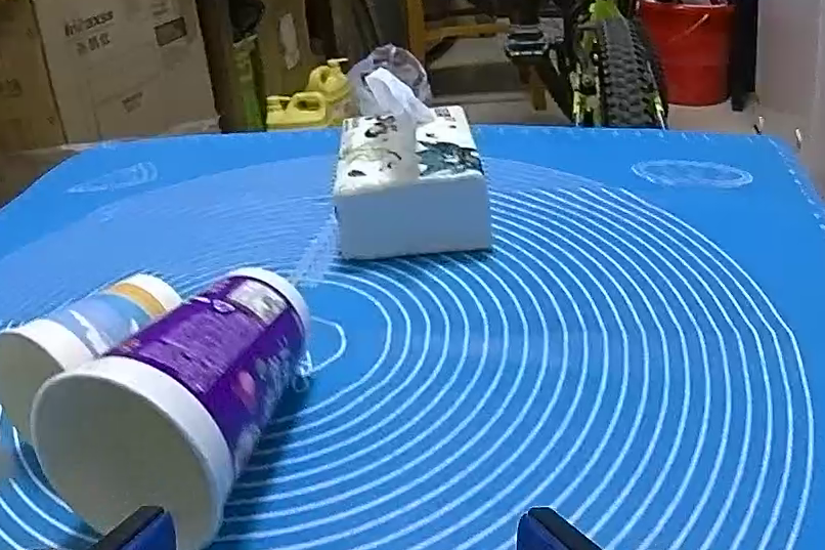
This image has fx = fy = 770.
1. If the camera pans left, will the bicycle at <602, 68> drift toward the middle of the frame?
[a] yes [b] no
[b] no
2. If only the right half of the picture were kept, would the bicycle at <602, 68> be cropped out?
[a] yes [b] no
[b] no
